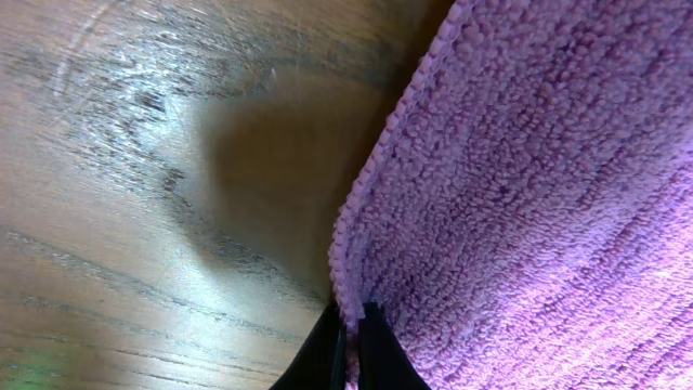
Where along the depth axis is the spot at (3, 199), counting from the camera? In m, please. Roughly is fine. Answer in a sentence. The range from the camera to the spot at (3, 199) is 0.07 m.
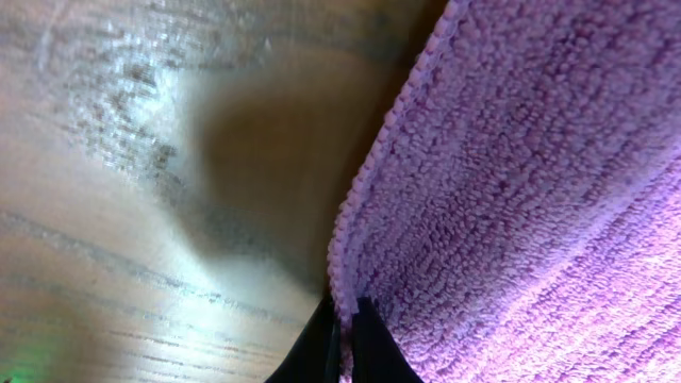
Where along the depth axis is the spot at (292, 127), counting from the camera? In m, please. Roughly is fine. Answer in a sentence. The range from the camera to the spot at (292, 127) is 0.07 m.
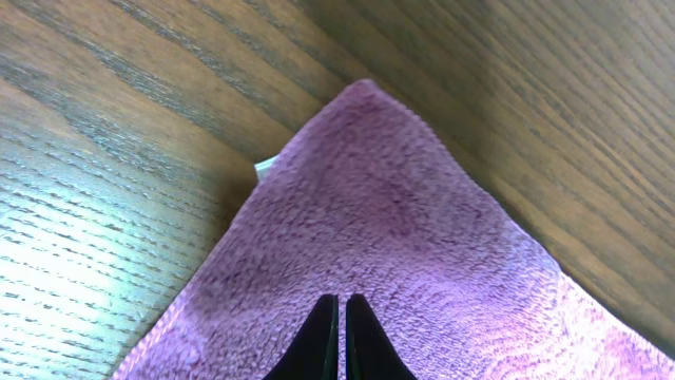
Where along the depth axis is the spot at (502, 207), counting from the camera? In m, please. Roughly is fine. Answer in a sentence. The range from the camera to the spot at (502, 207) is 0.15 m.
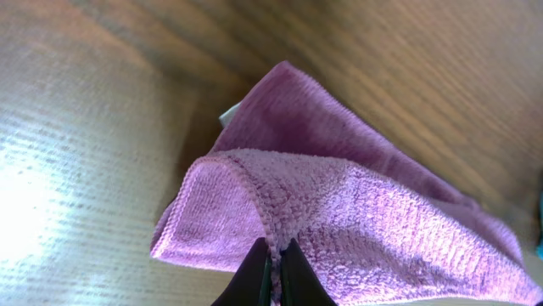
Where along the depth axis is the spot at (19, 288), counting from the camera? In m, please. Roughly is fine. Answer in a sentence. The range from the camera to the spot at (19, 288) is 0.13 m.
